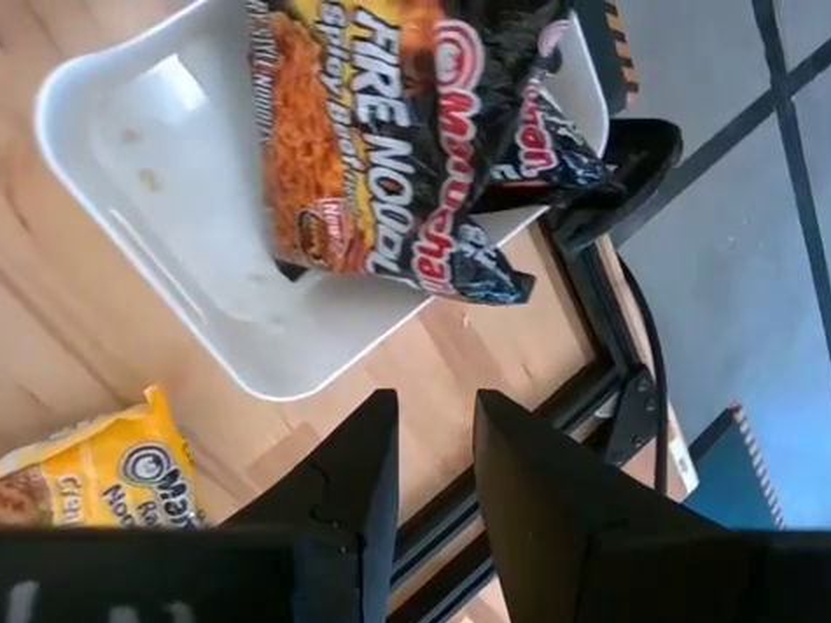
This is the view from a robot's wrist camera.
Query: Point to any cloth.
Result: The camera can't see the cloth from here.
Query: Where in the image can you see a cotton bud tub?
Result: The camera can't see the cotton bud tub from here.
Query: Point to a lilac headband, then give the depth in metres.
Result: This image doesn't seem to have a lilac headband in it.
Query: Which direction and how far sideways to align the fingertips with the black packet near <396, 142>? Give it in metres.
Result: 0.007 m left
